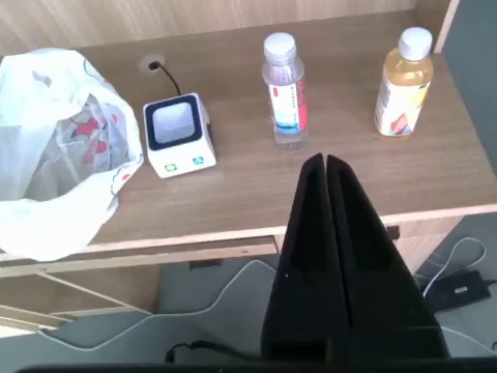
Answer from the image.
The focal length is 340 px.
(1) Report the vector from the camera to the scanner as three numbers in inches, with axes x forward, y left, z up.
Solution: 20.3, 7.0, 3.1
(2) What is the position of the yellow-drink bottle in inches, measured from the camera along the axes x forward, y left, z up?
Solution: 18.2, -5.8, 5.5
